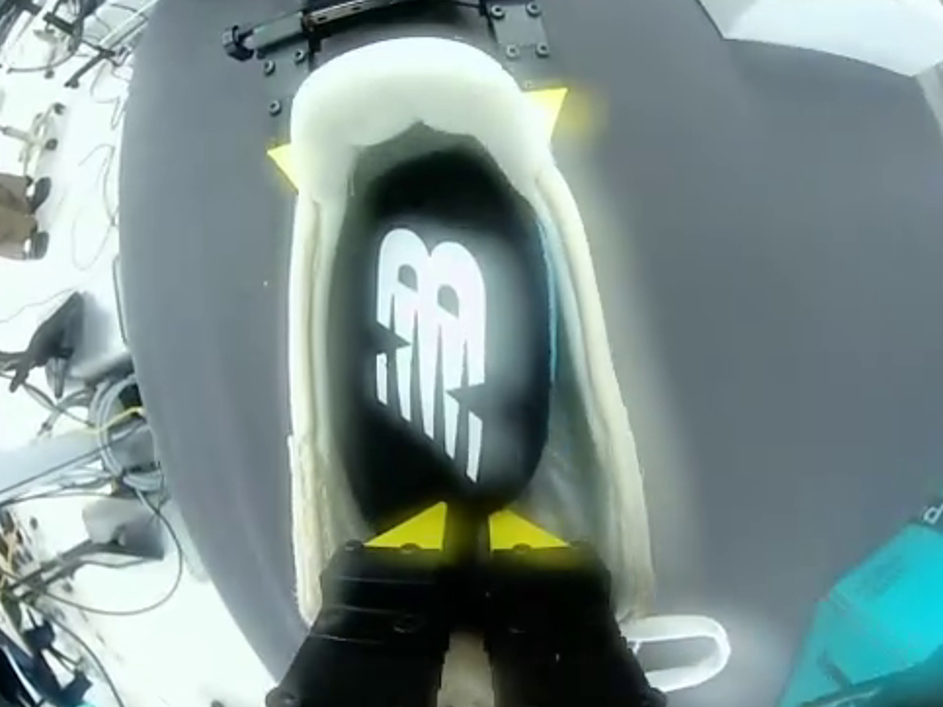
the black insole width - 6.0 cm
